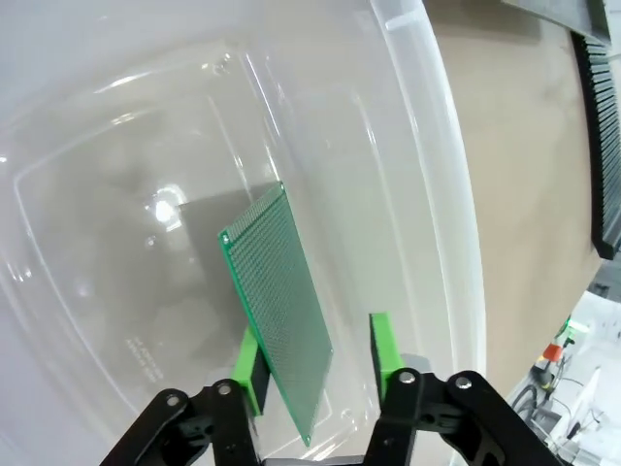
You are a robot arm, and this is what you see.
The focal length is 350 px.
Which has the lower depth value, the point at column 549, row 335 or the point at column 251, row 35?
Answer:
point at column 251, row 35
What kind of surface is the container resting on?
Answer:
It is resting on a plain tan or beige surface.
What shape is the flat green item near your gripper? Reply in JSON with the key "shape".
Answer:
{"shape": "rectangular"}
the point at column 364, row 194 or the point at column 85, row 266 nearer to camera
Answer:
point at column 85, row 266
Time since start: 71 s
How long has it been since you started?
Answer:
71 seconds
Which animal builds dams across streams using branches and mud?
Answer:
The beaver
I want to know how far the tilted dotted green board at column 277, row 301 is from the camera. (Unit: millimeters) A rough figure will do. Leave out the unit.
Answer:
140
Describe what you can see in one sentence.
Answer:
A black gripper with bright green finger pads reaches into a clear plastic container, where a green perforated circuit board stands tilted by one of the fingers.
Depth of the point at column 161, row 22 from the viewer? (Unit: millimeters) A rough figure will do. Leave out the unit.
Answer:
145
